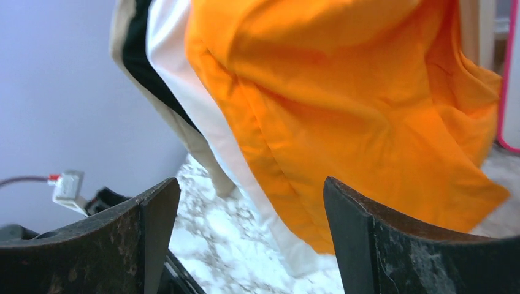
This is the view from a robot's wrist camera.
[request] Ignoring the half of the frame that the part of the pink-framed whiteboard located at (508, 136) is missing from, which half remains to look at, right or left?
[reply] right
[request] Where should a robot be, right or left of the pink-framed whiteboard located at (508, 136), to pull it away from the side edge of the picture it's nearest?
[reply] left
